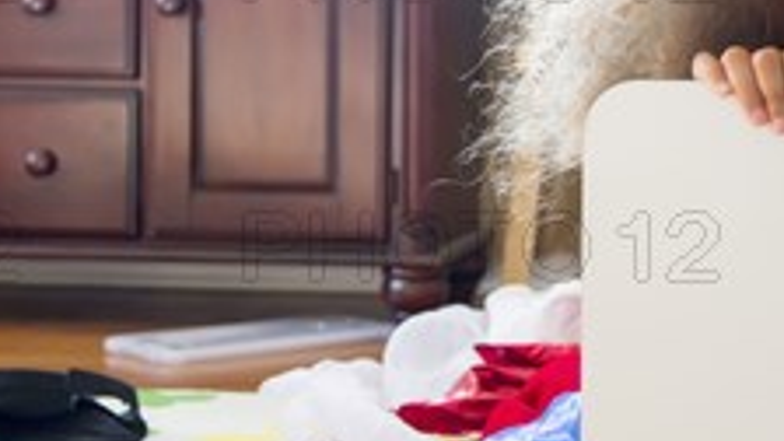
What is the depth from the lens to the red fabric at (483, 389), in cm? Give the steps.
Edge pixels: (396, 415), (580, 349)
Physical size across the line of sight ≈ 18.2 cm
Size in pixels = sqrt((580 - 396)^2 + (415 - 349)^2) = 195 px
Focal length ≈ 2050 px
Depth = focal length * physical size / size in pixels = 2050 * 18.2 / 195 = 191.3 cm
